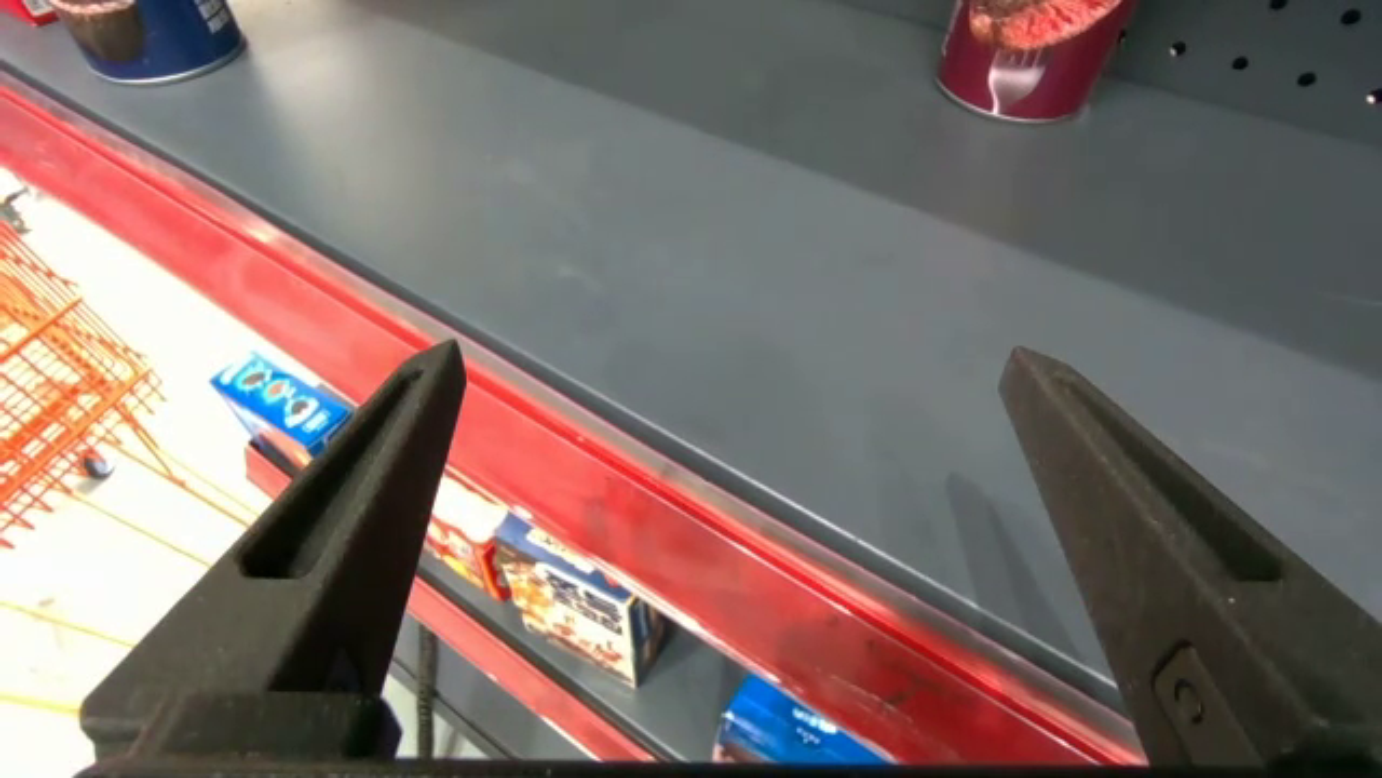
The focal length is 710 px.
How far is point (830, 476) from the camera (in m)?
0.214
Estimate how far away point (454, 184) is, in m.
0.291
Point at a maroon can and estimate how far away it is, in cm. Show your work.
Location: (1026, 55)
Edges: (940, 61), (1106, 61)
Span in pixels = 1106 - 940 = 166 px
Actual span ≈ 7.0 cm
Depth = focal length · actual span / span in pixels = 710 · 7.0 / 166 = 29.9 cm
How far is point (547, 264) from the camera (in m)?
0.264
